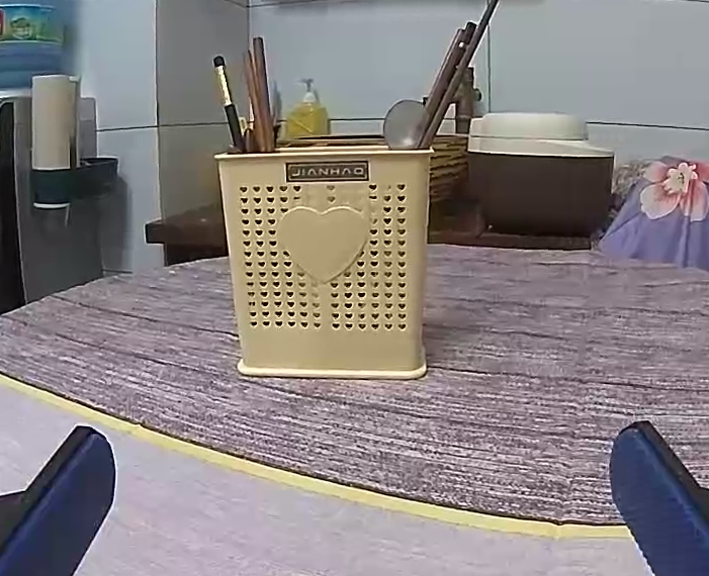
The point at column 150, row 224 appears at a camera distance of 111.9 cm.
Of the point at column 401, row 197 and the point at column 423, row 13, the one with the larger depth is the point at column 423, row 13.
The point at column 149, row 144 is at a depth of 115.3 cm.
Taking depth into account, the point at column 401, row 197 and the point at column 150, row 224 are 83.7 cm apart.
